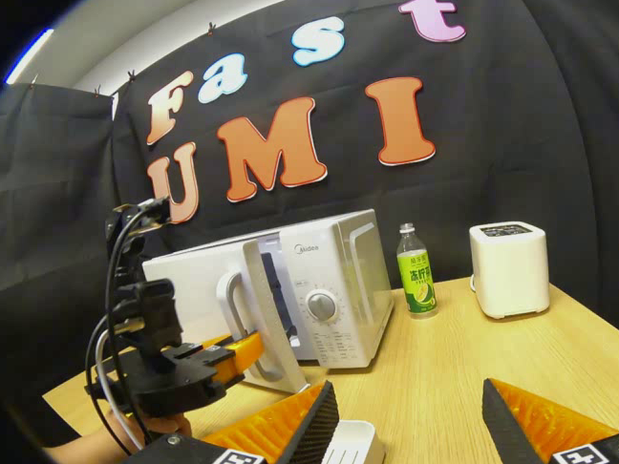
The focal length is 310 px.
**whats closer to the camera point (451, 227) or point (316, 186)
A. point (316, 186)
B. point (451, 227)**
B

**Give the 3D distance separating point (444, 188) and point (331, 57).
A. 84.8 cm
B. 58.5 cm
C. 177.7 cm
D. 122.7 cm**
B

**Work out how far point (331, 57) is from the camera's viewpoint.
A. 22.3 cm
B. 153.4 cm
C. 42.4 cm
D. 80.6 cm**
D

**Could you estimate how far point (444, 188) is from the camera?
A. 73.4 cm
B. 20.8 cm
C. 31.7 cm
D. 48.2 cm**
A

**How far away from the viewer does point (519, 145) sit?
A. 10.0 cm
B. 18.5 cm
C. 34.3 cm
D. 63.5 cm**
D

**What's the z-distance of point (475, 135) from the camera?
A. 36.1 cm
B. 129.2 cm
C. 68.3 cm**
C

**How far is it from point (519, 145) over to point (451, 227)?
A. 70.7 cm
B. 32.6 cm**
B

**Taking depth into account, what's the distance between point (475, 135) and point (353, 84)?
A. 59.8 cm
B. 16.2 cm
C. 25.0 cm
D. 38.7 cm**
D

